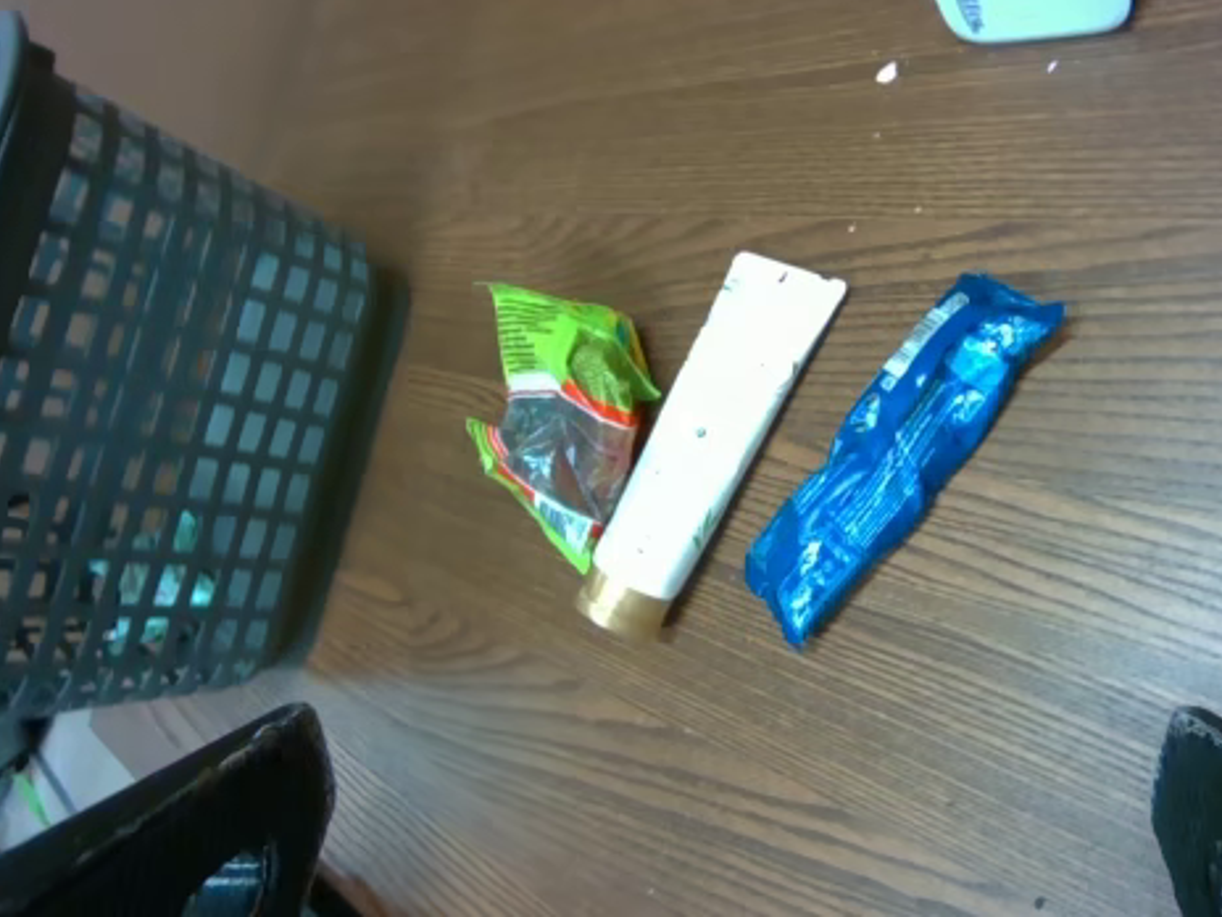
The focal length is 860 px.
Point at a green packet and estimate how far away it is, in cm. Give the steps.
Pixel: (554, 454)
Edges: (533, 515), (582, 305)
Size in pixels = √((582 - 533)² + (515 - 305)²) = 216 px
True size ≈ 12.6 cm
Distance = focal length · true size / size in pixels = 860 · 12.6 / 216 = 50.2 cm
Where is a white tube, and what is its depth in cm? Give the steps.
Pixel: (778, 301)
Edges: (612, 631), (793, 268)
Size in pixels = √((793 - 612)² + (631 - 268)²) = 406 px
True size ≈ 21.4 cm
Distance = focal length · true size / size in pixels = 860 · 21.4 / 406 = 45.3 cm
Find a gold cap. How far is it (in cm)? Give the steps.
Pixel: (620, 610)
Edges: (582, 587), (659, 627)
Size in pixels = √((659 - 582)² + (627 - 587)²) = 87 px
True size ≈ 4.5 cm
Distance = focal length · true size / size in pixels = 860 · 4.5 / 87 = 44.5 cm
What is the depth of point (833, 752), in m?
0.398
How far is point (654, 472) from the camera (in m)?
0.448
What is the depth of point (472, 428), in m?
0.549
